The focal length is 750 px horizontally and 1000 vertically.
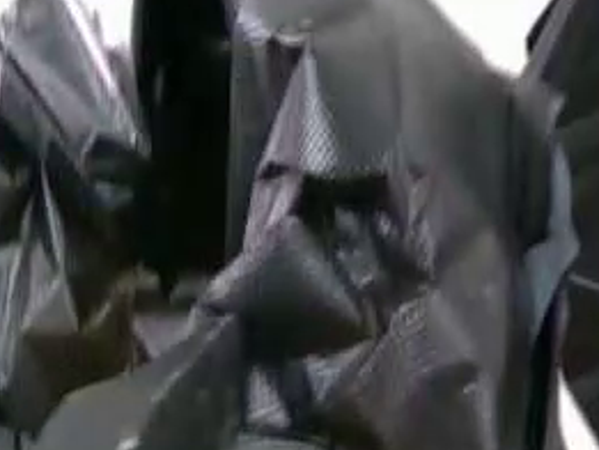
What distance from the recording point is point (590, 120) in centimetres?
40.7

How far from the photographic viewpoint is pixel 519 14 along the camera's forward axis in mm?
455

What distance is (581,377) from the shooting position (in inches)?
17.77

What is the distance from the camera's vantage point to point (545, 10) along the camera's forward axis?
44.3cm
